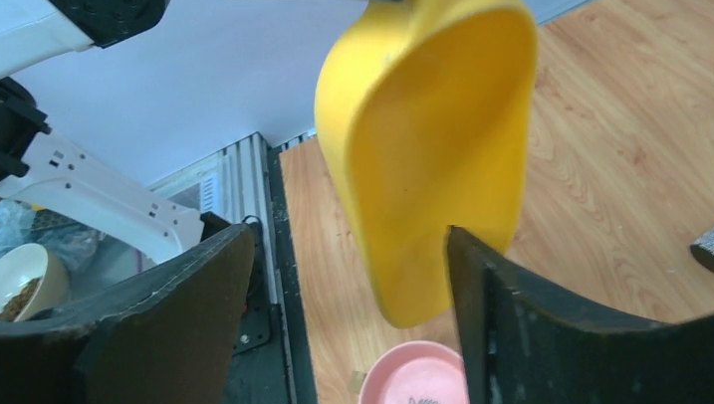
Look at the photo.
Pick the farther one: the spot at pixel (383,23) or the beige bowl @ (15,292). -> The beige bowl @ (15,292).
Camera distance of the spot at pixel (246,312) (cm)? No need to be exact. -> 61 centimeters.
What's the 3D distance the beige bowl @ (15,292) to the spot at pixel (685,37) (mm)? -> 1155 millimeters.
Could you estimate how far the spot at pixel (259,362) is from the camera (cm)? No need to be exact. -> 57 centimeters.
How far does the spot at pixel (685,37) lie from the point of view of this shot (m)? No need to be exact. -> 0.56 meters.
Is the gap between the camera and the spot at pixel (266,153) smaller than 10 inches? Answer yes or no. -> No.
